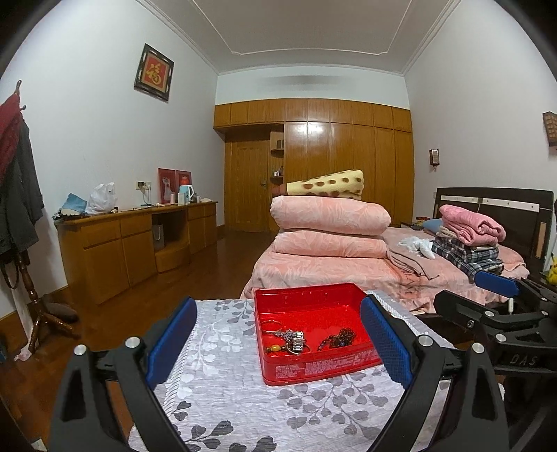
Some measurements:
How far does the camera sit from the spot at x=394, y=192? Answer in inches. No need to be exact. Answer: 124 in
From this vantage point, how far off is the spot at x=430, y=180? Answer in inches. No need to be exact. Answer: 99 in
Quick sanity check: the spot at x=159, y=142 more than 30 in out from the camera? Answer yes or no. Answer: yes
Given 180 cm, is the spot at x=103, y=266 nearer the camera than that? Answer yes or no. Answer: yes
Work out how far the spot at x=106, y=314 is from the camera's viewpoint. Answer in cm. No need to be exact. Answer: 105 cm
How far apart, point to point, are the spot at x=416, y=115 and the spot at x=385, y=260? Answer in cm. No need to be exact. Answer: 323 cm
